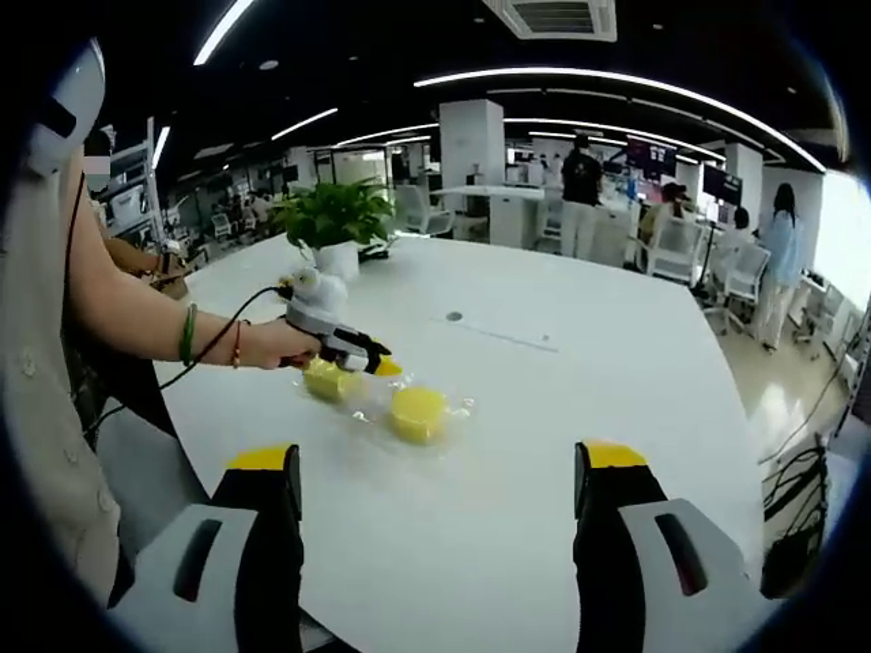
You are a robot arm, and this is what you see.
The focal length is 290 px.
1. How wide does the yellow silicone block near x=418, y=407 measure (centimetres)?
7.1
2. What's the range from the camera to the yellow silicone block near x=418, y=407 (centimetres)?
37.7
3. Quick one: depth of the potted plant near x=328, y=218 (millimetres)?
720
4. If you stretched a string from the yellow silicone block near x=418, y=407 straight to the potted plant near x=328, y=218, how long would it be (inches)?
23.5
